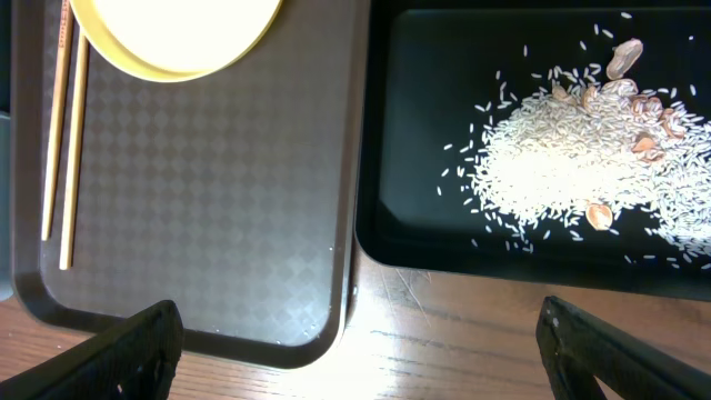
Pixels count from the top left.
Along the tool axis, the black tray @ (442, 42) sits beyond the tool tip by 20.5 centimetres.
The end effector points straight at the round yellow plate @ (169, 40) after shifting 14.7 centimetres to the left and 6.7 centimetres up.
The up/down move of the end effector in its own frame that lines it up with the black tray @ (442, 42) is 6.6 centimetres up.
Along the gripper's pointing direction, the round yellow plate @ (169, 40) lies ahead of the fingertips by 23.8 centimetres.
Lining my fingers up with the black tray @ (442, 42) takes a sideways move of 6.3 centimetres to the right.
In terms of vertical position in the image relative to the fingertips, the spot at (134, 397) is further down.
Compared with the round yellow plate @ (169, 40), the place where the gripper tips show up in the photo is lower.
